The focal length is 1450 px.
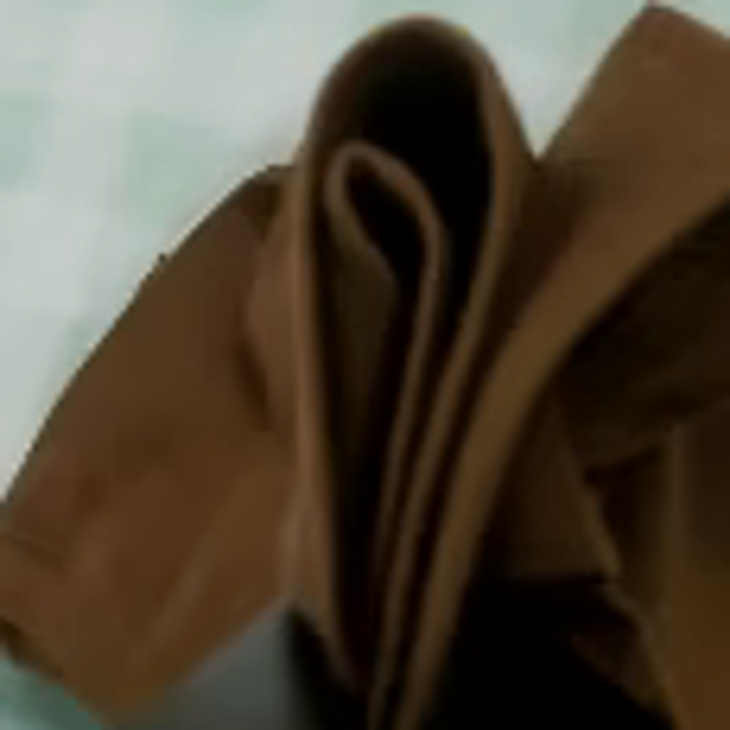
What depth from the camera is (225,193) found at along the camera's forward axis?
500 millimetres

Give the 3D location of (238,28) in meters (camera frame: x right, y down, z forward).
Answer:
(-0.045, -0.120, 0.513)

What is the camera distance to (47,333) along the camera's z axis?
1.719 feet

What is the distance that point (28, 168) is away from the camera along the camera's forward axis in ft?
1.792

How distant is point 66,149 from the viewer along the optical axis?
540 millimetres

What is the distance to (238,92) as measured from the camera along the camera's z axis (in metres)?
0.508

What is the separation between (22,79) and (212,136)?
0.320 feet

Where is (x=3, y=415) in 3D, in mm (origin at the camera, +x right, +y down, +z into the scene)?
(-130, 18, 525)

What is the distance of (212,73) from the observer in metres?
0.515

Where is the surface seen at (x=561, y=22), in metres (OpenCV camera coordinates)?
(0.062, -0.108, 0.454)

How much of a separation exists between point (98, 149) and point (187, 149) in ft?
0.131

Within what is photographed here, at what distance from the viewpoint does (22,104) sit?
0.555 meters

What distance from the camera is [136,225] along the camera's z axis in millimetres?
516

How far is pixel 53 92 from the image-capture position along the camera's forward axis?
1.801 feet

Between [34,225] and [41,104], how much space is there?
48mm
